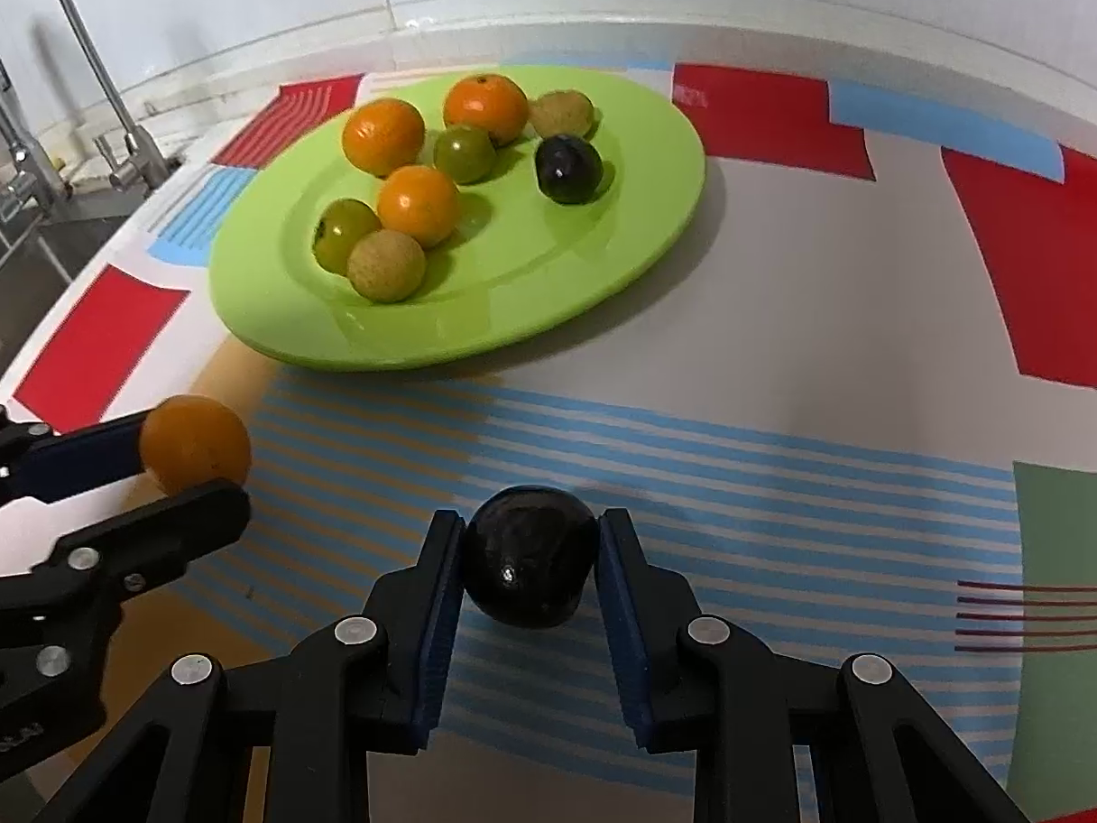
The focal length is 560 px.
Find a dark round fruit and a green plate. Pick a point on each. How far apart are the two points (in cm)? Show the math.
Dark round fruit: at (529, 547), depth: about 10.3 cm
Green plate: at (523, 262), depth: about 19.4 cm
Gap in the image plane: about 7.3 cm
Depth gap = 19.4 - 10.3 = 9.1 cm
Straight-line distance = sqrt(gap in the image plane^2 + depth gap^2) = sqrt(7.3^2 + 9.1^2) = 11.7 cm
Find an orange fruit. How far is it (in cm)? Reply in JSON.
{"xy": [383, 136], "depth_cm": 22.9}
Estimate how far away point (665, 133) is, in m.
0.214
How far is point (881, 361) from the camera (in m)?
0.151
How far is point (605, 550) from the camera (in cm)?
10.1
